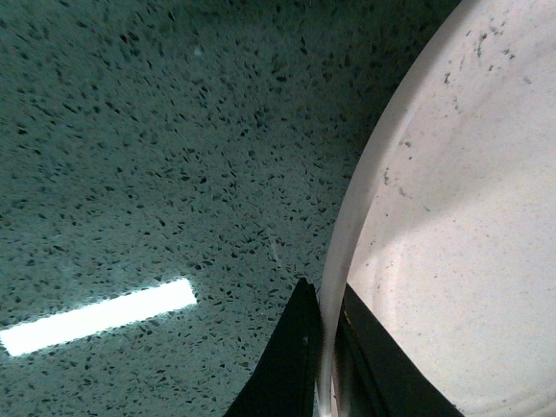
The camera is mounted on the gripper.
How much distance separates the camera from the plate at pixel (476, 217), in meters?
About 0.126 meters.

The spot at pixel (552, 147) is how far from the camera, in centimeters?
About 12.4 centimeters.

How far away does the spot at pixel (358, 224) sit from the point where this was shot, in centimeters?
About 8.1 centimeters.

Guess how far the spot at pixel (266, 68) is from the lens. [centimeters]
About 12.4 centimeters.

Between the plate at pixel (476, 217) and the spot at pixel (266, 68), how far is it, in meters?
About 0.085 meters.

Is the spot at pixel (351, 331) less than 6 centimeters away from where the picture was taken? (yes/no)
No.

